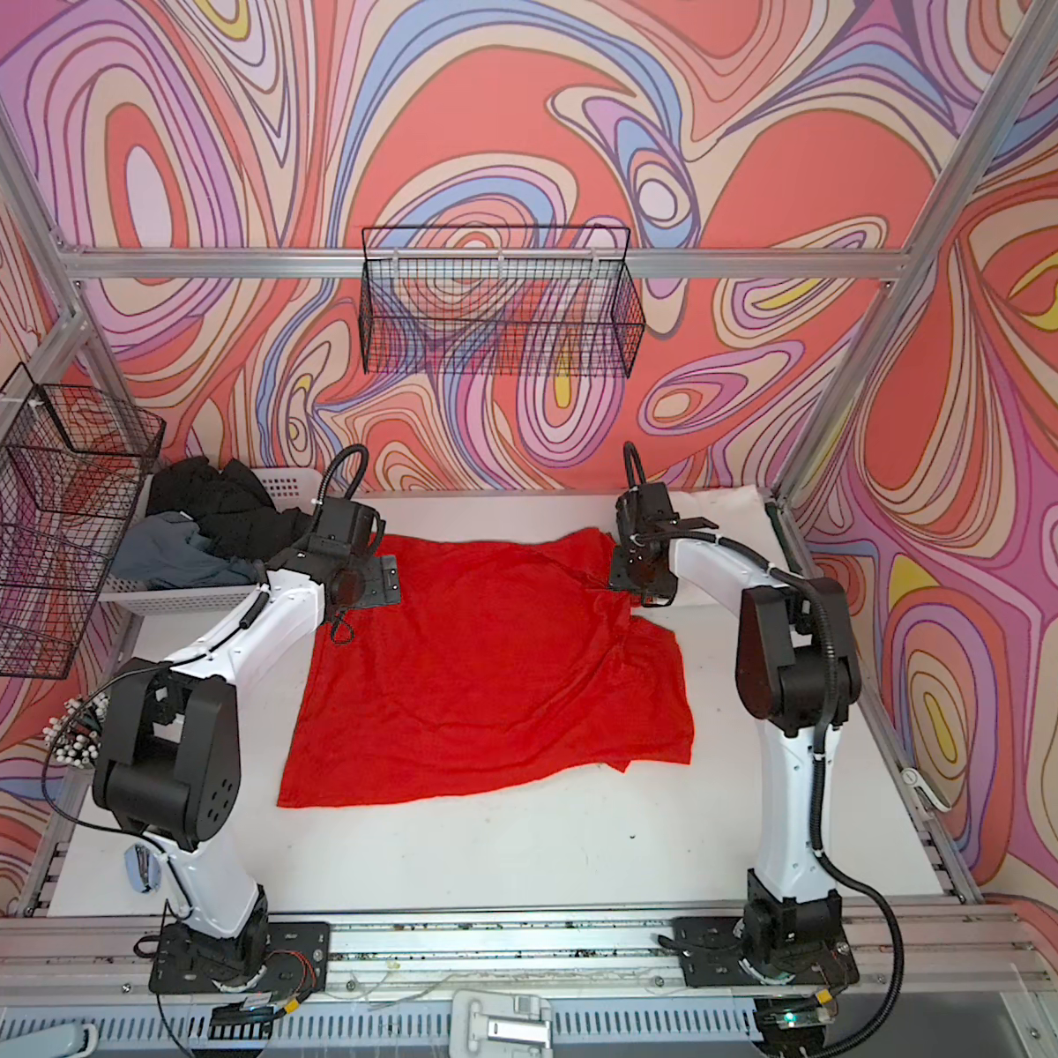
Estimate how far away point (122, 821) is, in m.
0.499
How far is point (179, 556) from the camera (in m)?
1.004
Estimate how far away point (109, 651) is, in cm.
106.9
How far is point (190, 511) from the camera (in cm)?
107.4
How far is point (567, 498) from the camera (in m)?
1.272
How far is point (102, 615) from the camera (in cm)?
105.7
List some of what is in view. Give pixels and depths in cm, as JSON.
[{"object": "grey garment in basket", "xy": [166, 552], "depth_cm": 101.0}, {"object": "black garment in basket", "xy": [233, 508], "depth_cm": 107.9}]
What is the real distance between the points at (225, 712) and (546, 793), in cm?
54.5
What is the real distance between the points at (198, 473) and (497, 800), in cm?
71.2
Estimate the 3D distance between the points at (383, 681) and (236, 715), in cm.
48.7
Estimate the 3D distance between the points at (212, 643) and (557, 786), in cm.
54.6
